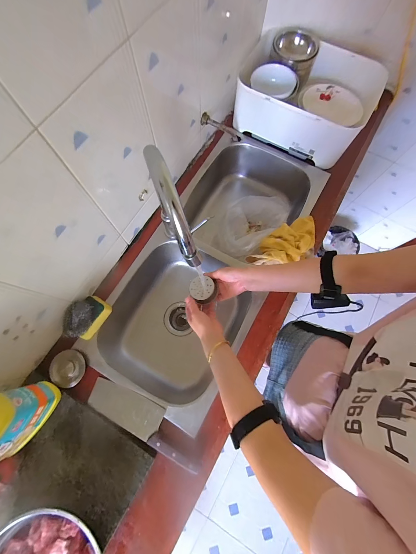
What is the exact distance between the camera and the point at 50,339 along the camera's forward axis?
20.85 inches

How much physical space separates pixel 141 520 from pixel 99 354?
35.4 cm

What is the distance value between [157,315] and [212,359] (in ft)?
1.131

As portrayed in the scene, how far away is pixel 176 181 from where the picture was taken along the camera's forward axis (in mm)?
683

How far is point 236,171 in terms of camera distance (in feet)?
2.655

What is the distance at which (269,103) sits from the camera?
0.606m

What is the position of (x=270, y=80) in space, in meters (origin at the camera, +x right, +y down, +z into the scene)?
(0.177, -0.558, 0.634)

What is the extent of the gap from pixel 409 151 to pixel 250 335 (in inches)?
39.93

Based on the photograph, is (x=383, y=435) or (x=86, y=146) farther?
(x=86, y=146)

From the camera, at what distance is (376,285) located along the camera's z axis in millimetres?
378

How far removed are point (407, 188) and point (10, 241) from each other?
1.435 m

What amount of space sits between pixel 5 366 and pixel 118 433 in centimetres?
27.6

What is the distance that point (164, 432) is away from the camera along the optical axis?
0.500 metres

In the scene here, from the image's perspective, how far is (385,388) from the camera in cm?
24.4

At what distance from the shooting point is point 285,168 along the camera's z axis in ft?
2.388

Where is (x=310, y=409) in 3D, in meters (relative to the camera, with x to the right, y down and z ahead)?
(0.181, 0.234, 0.396)

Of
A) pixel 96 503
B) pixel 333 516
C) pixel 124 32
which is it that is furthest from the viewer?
pixel 96 503

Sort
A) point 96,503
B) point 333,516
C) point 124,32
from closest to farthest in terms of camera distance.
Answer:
point 333,516, point 124,32, point 96,503

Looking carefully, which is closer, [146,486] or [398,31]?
[146,486]

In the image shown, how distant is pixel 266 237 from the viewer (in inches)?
25.07

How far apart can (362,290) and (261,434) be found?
0.298 meters

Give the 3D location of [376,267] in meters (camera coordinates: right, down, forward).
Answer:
(0.280, -0.016, 0.374)

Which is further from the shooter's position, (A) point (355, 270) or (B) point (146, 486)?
(B) point (146, 486)
